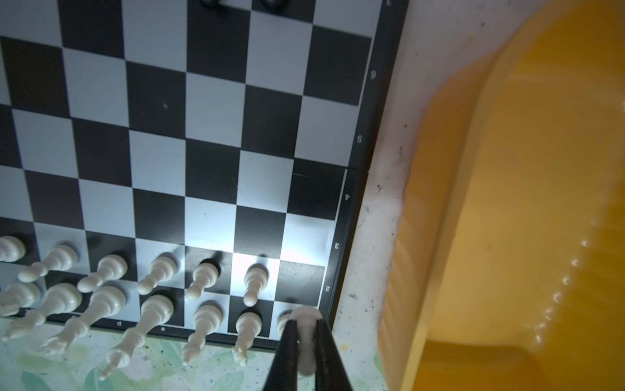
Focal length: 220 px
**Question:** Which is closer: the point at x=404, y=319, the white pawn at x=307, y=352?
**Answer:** The white pawn at x=307, y=352.

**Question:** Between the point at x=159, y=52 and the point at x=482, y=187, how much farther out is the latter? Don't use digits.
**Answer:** Three centimetres.

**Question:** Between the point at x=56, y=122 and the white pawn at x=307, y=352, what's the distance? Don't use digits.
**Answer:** Seventeen centimetres.

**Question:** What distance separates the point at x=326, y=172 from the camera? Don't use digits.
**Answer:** Thirteen centimetres.

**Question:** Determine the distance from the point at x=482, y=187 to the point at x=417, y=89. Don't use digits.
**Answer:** Eight centimetres.

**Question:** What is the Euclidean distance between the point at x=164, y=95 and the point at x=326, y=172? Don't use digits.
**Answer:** Ten centimetres.

